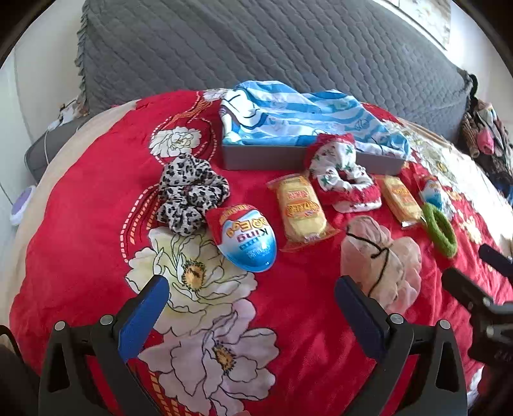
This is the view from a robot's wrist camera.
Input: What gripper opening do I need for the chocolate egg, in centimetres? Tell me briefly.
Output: Somewhere near 4.8 centimetres.
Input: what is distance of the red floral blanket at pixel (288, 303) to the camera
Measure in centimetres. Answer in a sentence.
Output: Its depth is about 14.8 centimetres.
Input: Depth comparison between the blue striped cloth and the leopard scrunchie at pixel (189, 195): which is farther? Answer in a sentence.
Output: The blue striped cloth, it's more distant.
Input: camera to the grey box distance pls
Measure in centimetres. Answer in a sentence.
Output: Its depth is about 24.8 centimetres.
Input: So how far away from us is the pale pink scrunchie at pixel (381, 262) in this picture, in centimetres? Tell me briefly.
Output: Maybe 12.4 centimetres.
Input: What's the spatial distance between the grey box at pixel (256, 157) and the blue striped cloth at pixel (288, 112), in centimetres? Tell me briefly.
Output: ~21.0 centimetres
